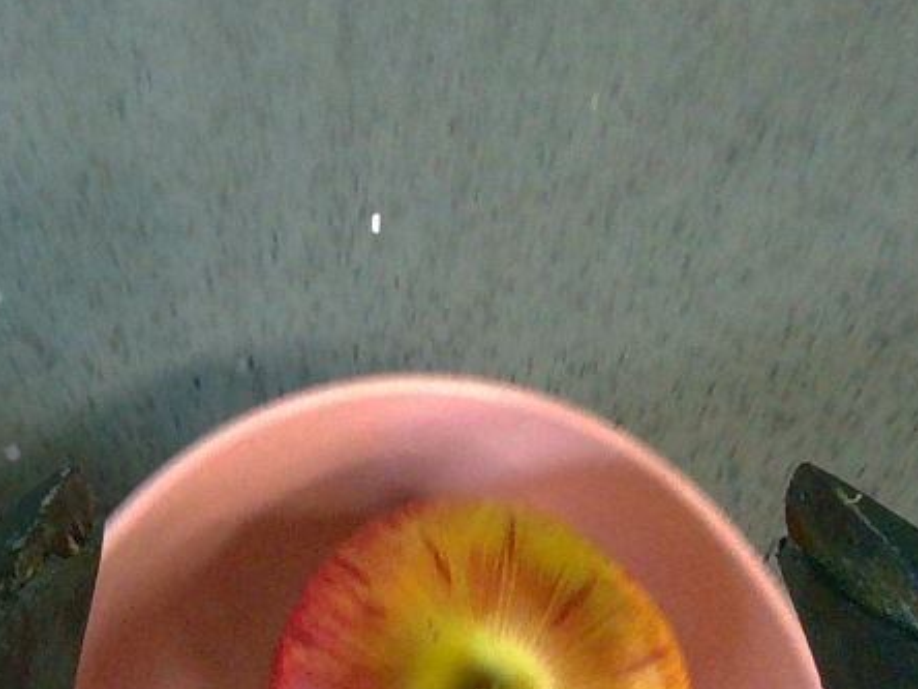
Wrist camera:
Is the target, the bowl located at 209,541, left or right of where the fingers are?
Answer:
left
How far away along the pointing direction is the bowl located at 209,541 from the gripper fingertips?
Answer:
3.4 cm
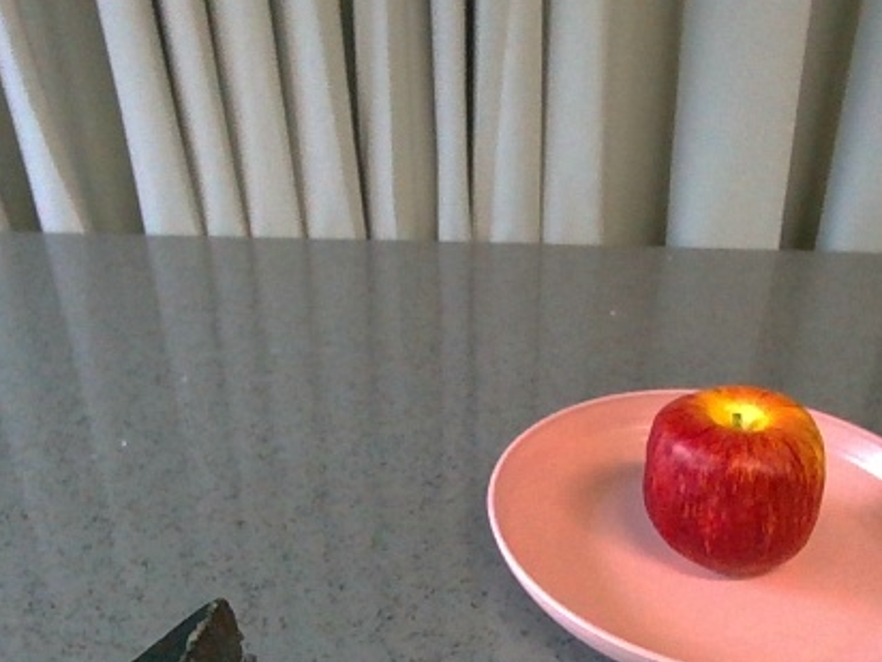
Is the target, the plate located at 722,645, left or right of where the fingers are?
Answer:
right
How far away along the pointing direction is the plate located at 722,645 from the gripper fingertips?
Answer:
14.9 cm
